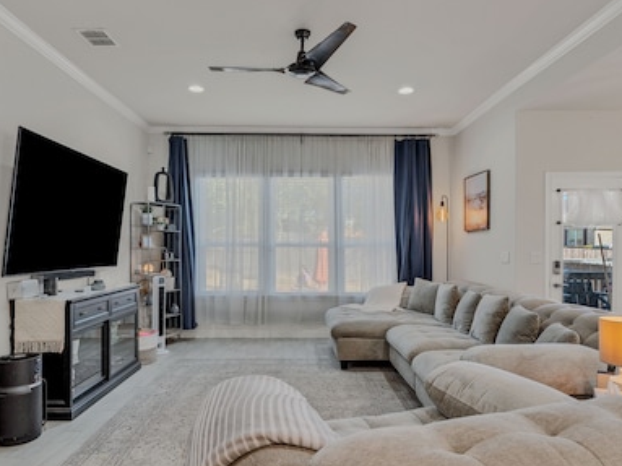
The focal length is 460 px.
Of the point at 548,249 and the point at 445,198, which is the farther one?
the point at 445,198

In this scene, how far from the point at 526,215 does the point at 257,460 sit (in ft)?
14.1

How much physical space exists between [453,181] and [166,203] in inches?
150

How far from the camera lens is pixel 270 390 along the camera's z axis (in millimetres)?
1404

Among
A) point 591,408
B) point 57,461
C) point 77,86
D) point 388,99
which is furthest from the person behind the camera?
point 388,99

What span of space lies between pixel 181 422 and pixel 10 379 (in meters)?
1.12

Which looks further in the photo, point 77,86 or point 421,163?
point 421,163

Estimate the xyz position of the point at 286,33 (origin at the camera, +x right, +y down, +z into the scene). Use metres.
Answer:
(-0.18, -1.46, 3.39)

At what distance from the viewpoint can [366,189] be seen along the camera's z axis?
624 cm

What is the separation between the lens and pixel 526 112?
458cm

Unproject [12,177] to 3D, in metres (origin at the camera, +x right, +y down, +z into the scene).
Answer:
(-2.08, -0.38, 3.19)

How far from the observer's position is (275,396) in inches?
52.3

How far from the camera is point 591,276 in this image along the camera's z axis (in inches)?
182

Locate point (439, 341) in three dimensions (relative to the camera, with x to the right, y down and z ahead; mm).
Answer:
(1010, 858, 3671)

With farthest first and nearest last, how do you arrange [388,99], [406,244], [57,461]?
[406,244]
[388,99]
[57,461]

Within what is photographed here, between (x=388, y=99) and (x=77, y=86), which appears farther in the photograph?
(x=388, y=99)

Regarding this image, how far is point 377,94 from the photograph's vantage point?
15.9 ft

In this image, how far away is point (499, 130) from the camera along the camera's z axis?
4.99 m

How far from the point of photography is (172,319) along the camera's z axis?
236 inches

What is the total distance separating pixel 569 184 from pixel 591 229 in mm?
503

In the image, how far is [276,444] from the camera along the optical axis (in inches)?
40.1

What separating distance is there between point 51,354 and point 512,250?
13.7 feet

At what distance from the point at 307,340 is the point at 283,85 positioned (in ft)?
10.6
